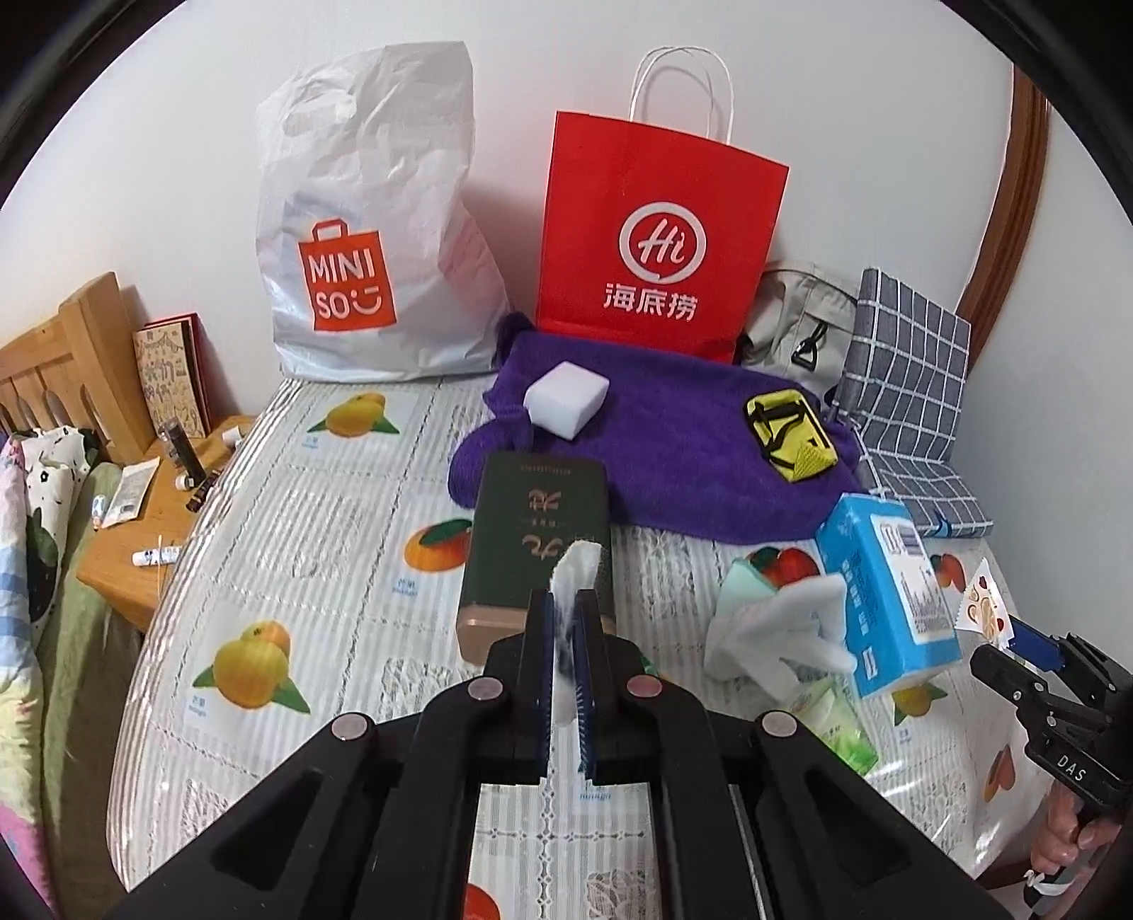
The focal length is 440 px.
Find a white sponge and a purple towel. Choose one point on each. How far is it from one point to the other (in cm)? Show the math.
White sponge: at (564, 397), depth ≈ 35.3 cm
Purple towel: at (674, 442), depth ≈ 39.7 cm
Offset across the image ≈ 10.8 cm
Depth offset = 39.7 − 35.3 = 4.4 cm
Total distance = √(offset across the image² + depth offset²) = √(10.8² + 4.4²) = 11.7 cm
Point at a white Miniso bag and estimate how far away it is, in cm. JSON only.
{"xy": [383, 282], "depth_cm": 30.2}
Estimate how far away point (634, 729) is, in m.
0.07
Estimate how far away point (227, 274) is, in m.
0.44
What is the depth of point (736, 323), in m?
0.42
